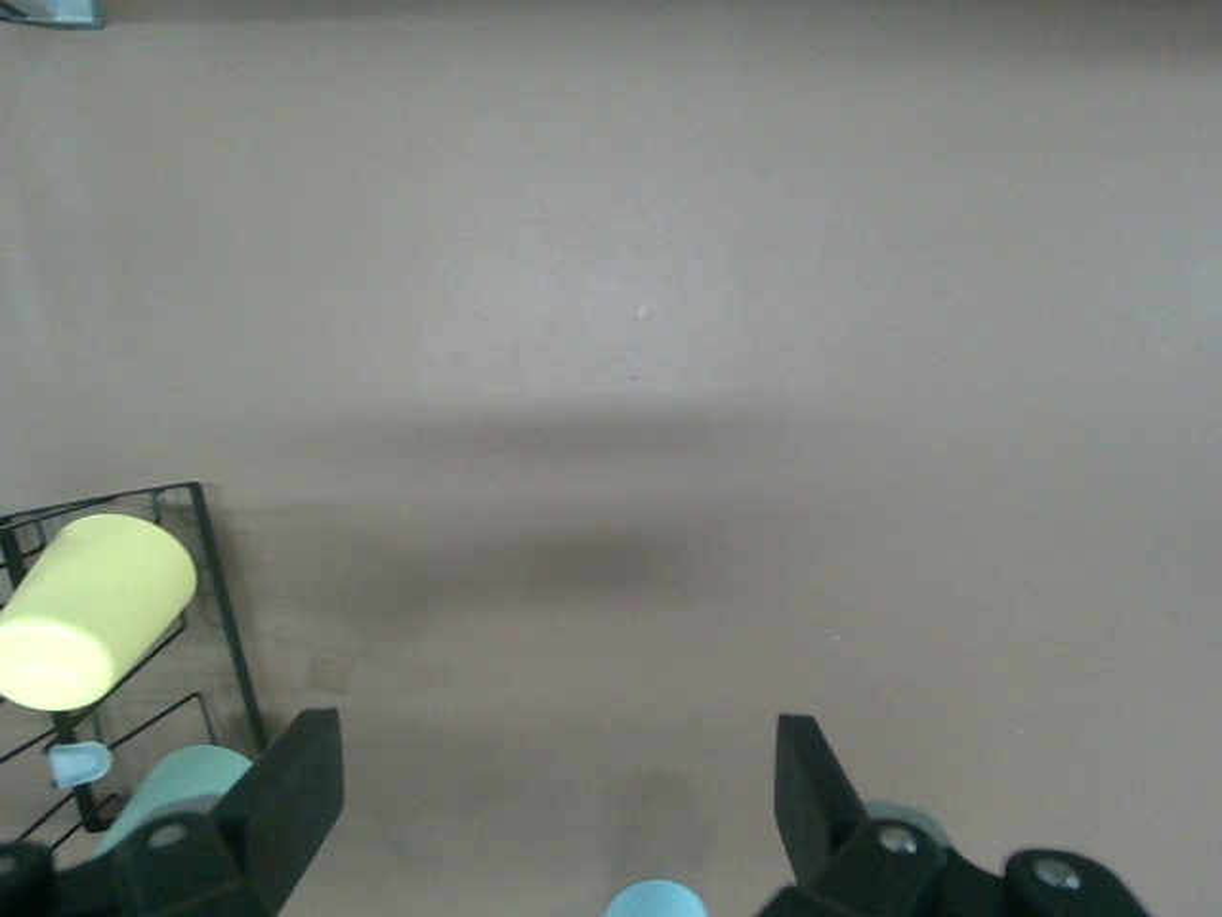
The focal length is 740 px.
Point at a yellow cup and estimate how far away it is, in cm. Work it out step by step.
Position in the image: (111, 581)
Edge pixels: (32, 567), (138, 658)
Size in pixels = sqrt((138 - 32)^2 + (658 - 567)^2) = 140 px
Physical size: about 6.8 cm
Depth = focal length * physical size / size in pixels = 740 * 6.8 / 140 = 35.9 cm
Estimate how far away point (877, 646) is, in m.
0.517
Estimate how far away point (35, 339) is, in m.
0.472
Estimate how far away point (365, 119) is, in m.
0.460
